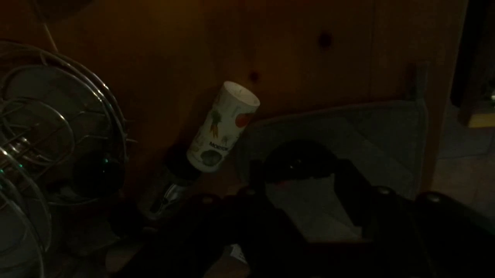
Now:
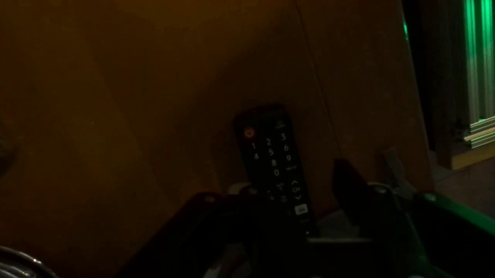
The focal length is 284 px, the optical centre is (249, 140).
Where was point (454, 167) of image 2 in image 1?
[471, 125]
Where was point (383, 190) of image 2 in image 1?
on the gripper
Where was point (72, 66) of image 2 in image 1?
out of view
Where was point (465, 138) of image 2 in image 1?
[492, 97]
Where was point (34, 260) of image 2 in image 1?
[103, 84]
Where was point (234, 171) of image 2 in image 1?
[275, 56]
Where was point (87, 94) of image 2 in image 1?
out of view
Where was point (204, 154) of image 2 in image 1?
[254, 33]
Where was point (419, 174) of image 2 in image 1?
[434, 103]
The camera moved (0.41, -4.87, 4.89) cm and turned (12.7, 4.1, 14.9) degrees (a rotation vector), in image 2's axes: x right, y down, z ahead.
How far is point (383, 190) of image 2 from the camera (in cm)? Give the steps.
Match in image 1: it moves with the camera, so can't triangulate
Depth by eye ≈ 12.6 cm
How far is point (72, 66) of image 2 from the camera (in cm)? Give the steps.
Match in image 1: out of view, so can't triangulate
Depth by eye ≈ 20.6 cm
